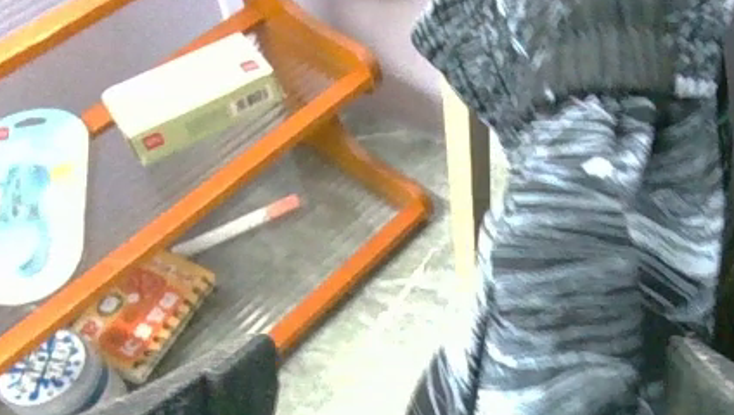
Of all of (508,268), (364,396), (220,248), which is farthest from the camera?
(220,248)

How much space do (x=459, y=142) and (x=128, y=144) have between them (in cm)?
31.9

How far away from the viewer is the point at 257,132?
586 millimetres

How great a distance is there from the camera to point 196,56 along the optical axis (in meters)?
0.590

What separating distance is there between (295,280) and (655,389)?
1.809ft

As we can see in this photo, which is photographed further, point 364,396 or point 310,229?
point 310,229

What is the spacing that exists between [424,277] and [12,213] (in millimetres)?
312

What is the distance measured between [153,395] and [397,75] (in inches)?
25.23

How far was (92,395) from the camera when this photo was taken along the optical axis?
55.8cm

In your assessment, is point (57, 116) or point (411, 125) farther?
point (411, 125)

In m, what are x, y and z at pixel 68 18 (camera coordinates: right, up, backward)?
(-0.161, 0.103, -0.454)

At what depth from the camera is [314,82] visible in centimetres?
61.8

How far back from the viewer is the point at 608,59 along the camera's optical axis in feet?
0.417

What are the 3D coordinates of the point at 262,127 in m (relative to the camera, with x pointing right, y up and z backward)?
(-0.075, 0.059, -0.590)

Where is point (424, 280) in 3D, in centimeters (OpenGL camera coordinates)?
(5.2, -6.5, -65.9)

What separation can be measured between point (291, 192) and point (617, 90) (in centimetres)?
60.3

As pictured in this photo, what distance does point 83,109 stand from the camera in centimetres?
67.4

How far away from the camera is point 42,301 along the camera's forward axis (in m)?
0.508

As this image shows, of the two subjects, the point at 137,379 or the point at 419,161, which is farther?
the point at 419,161

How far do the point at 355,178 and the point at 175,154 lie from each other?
7.98 inches

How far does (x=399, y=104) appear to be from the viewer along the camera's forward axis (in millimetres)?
763

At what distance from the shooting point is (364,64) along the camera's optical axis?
593 mm

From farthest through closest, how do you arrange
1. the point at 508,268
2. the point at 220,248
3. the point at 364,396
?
the point at 220,248
the point at 364,396
the point at 508,268
